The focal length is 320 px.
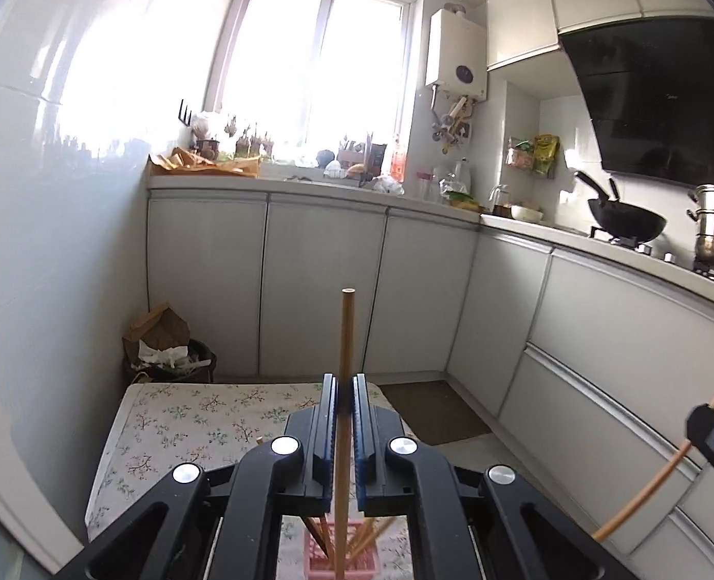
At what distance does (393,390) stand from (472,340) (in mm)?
382

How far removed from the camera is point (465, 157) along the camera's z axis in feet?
5.268

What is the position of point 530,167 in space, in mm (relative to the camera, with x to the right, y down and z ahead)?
(876, -627, 1346)

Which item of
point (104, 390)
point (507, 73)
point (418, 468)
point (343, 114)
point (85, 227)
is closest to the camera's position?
point (418, 468)

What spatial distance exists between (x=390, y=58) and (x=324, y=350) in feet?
5.386

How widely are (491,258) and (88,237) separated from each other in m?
1.228

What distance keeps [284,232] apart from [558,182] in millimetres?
1352

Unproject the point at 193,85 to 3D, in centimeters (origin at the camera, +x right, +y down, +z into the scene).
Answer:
(-69.6, -90.4, 103.0)

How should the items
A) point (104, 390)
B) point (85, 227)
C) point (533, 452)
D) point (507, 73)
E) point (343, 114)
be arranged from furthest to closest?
point (343, 114) > point (507, 73) > point (533, 452) > point (104, 390) > point (85, 227)

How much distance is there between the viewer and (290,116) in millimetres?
1447

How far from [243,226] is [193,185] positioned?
0.211 m

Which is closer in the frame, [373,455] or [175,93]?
[373,455]

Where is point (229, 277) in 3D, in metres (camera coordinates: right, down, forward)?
(-0.405, -0.043, 0.955)

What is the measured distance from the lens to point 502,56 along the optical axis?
109.9cm

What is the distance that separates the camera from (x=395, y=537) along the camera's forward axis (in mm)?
346

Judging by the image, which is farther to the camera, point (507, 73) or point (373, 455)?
point (507, 73)

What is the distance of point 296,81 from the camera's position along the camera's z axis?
4.591ft

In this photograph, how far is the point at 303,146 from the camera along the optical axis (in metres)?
1.489

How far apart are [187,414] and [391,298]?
808mm

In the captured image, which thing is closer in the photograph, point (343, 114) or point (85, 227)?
point (85, 227)

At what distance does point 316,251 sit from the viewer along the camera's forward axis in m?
1.020

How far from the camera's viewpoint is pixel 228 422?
527 millimetres

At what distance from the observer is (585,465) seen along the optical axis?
2.006 ft
